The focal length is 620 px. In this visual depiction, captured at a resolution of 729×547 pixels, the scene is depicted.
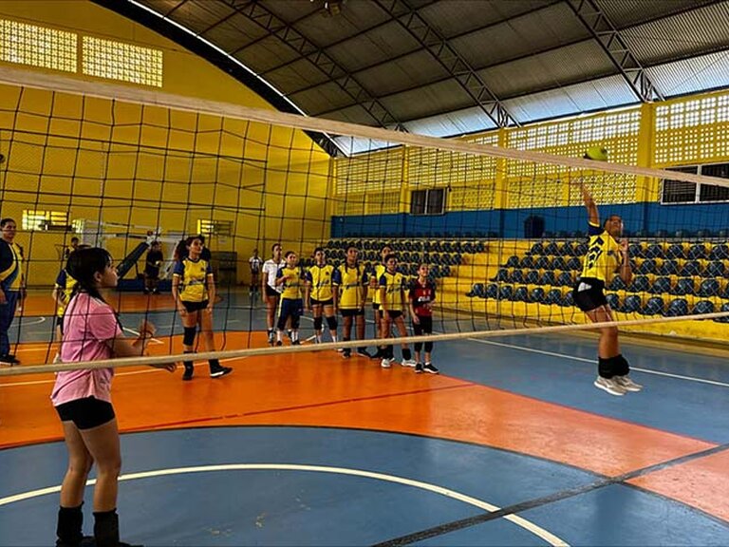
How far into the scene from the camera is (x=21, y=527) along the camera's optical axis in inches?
142

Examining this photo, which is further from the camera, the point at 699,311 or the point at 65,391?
the point at 699,311

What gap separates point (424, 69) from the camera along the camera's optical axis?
794 inches

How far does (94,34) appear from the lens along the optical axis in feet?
65.4

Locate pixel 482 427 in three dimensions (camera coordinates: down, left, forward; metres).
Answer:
(1.47, -1.13, 5.85)

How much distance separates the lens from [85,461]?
325 cm

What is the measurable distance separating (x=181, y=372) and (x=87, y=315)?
17.5ft

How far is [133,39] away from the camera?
20.7 meters

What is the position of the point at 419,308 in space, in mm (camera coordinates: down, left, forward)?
(480, -761, 8559)

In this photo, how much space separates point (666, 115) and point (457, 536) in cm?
1460

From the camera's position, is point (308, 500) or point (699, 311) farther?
point (699, 311)

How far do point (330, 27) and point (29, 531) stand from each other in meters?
18.7

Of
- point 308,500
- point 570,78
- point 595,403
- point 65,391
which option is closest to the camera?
point 65,391

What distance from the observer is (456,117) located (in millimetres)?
21480

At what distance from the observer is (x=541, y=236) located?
1597cm

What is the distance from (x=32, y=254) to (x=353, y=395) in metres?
15.1

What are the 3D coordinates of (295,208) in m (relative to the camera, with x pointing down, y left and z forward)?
(-2.43, 2.56, 23.32)

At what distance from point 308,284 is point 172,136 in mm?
12389

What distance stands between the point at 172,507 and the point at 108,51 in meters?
19.7

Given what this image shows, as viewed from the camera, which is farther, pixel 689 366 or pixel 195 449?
pixel 689 366

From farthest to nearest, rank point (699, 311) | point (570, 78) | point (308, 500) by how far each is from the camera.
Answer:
point (570, 78) > point (699, 311) > point (308, 500)

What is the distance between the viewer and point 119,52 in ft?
67.0

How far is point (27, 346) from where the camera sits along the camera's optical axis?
396 inches
